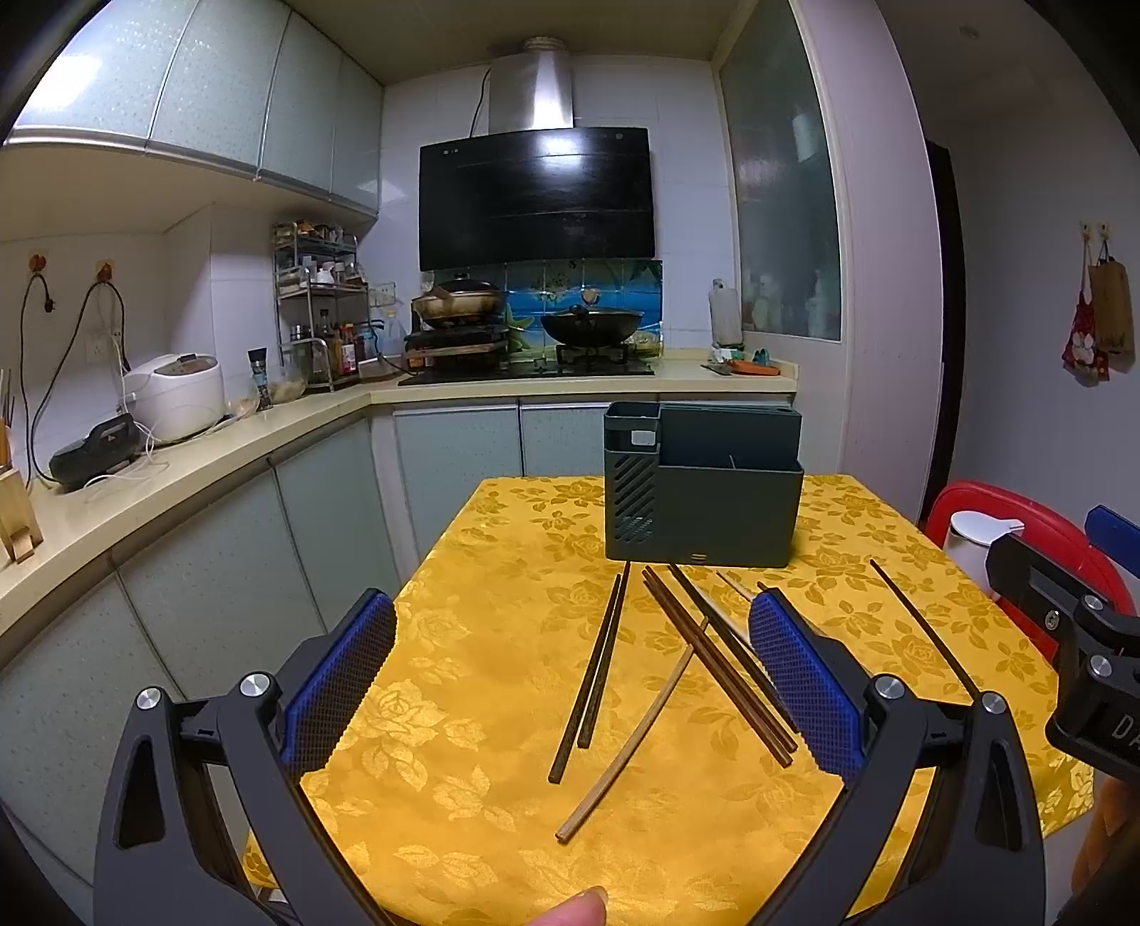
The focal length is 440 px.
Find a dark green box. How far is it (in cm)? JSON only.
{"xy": [702, 480], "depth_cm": 42.8}
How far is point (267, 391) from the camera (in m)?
1.043
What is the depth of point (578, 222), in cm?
134.7
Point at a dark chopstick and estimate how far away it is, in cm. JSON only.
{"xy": [615, 605], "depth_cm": 40.1}
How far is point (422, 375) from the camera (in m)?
1.331
